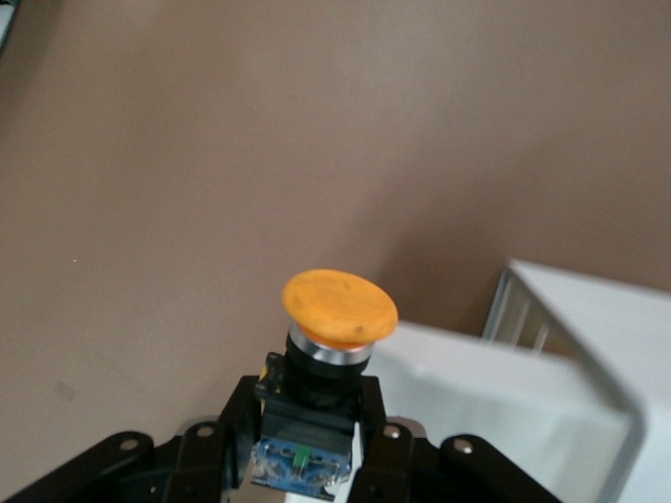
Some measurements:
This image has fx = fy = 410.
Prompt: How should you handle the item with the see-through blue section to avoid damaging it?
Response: Hold it gently by its solid black body and avoid squeezing the see-through part.

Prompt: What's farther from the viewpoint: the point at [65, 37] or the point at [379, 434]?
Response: the point at [65, 37]

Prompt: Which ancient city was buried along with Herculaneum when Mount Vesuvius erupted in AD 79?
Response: Pompeii was buried by the eruption.

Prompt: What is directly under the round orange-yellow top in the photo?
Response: A shiny silver ring is directly under it.

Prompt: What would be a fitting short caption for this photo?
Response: Gripper holding a push button

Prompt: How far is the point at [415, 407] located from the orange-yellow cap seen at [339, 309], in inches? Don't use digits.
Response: six inches

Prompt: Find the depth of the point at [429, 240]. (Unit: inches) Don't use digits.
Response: eighteen inches

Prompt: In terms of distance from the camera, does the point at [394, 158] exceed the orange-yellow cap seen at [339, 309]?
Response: yes

